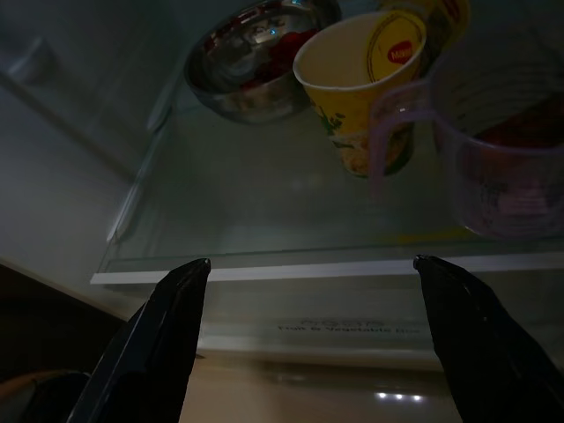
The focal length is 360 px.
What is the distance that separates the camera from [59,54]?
33.2 cm

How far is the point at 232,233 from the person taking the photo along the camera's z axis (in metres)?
0.366

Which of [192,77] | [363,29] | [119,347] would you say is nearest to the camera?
[119,347]

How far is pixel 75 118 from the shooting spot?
34.8 cm

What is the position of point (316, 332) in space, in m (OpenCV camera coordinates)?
(0.045, 0.156, 0.425)

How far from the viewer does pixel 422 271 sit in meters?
0.104

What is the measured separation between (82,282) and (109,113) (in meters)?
0.183

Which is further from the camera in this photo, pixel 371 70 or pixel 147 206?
pixel 147 206

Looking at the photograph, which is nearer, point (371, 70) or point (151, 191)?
point (371, 70)

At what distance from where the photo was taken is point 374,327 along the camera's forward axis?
38.6 centimetres

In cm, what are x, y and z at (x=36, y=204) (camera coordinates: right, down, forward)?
(-21.2, 0.0, 30.5)

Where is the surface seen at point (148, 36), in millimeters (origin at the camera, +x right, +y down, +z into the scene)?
(-163, -210, 436)

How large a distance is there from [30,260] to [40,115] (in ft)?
0.427

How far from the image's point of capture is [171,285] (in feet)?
0.284

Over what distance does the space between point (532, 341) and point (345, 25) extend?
24.9 cm

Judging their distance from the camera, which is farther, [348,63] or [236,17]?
[236,17]

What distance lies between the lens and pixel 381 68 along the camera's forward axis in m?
0.260

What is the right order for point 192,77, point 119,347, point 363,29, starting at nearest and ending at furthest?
point 119,347 < point 363,29 < point 192,77

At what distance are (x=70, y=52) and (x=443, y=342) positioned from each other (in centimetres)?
39.9

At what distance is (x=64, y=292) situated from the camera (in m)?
0.341

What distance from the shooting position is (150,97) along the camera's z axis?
44.2 centimetres

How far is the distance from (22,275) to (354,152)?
1.008 ft
